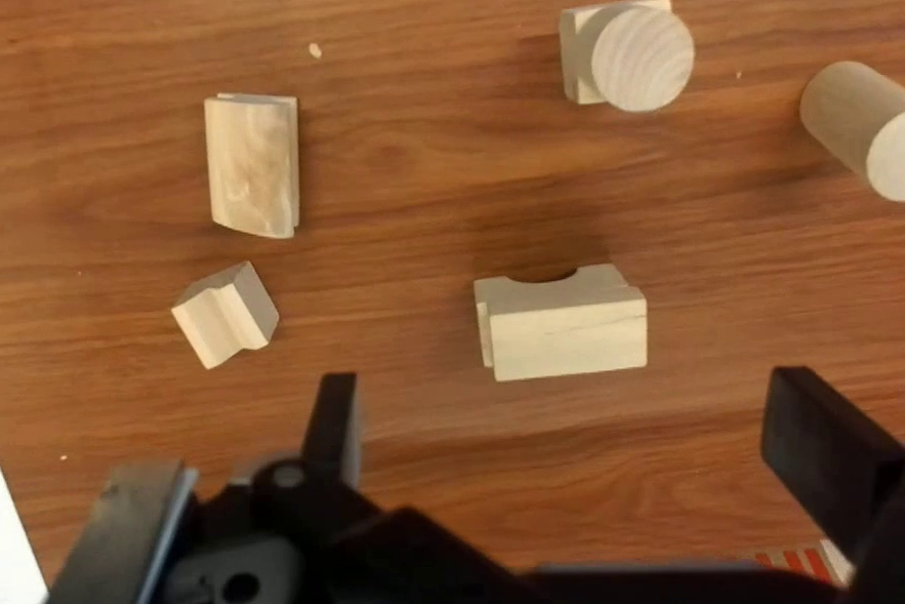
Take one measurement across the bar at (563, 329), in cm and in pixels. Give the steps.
Physical size: about 3.9 cm
Endpoints: (558, 281), (569, 374)
Size in the image = sqrt((569 - 558)^2 + (374 - 281)^2) = 94 px
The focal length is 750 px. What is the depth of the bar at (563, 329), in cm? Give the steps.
Distance from the camera = focal length * physical size / size in the image = 750 * 3.9 / 94 = 31.1 cm
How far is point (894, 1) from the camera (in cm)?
29.1
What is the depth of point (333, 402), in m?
0.139
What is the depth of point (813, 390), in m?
0.145
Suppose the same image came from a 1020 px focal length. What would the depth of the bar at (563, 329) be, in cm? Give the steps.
Distance from the camera = focal length * physical size / size in the image = 1020 * 3.9 / 94 = 42.3 cm
